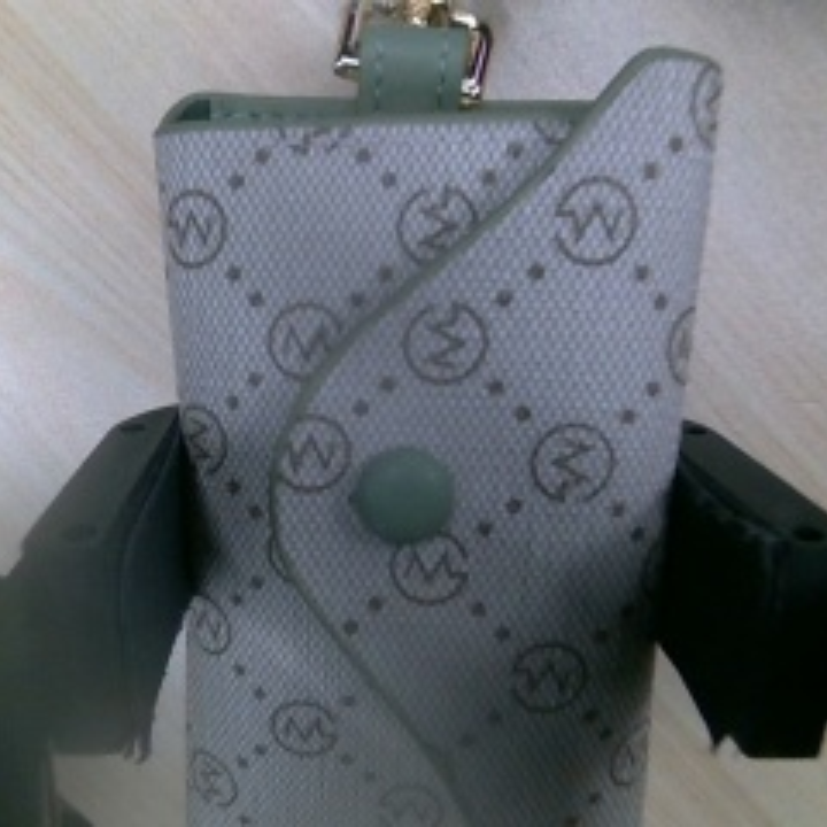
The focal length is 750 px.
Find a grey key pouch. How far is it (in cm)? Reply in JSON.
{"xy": [435, 501], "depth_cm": 7.7}
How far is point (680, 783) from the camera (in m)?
0.136
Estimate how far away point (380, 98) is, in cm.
8.1
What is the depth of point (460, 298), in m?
0.073
